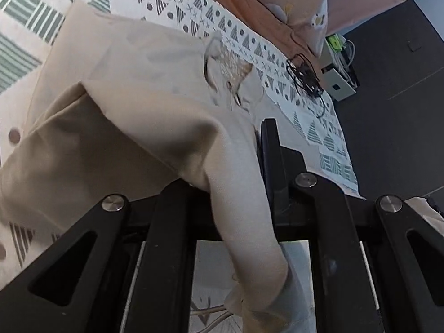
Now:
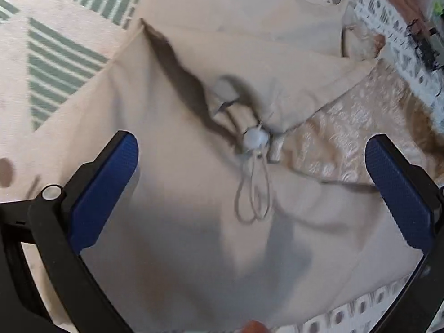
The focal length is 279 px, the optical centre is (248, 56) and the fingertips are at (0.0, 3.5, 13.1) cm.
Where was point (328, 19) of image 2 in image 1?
[193, 49]
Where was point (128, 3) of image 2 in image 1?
[54, 30]
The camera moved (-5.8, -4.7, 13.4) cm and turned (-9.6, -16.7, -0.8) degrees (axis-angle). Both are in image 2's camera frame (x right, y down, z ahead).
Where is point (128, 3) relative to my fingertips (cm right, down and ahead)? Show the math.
Same point in image 1: (54, 30)
Lens distortion: too large to triangulate
Depth by eye ≈ 20.3 cm
Right of the camera ≈ -9.5 cm
Down from the camera ≈ -4.2 cm
Offset = (right, down, depth) − fingertips = (-9.5, -4.2, 20.3) − (0.0, 3.5, 13.1) = (-9.5, -7.7, 7.2) cm
Would closing now pinch that exact spot? no
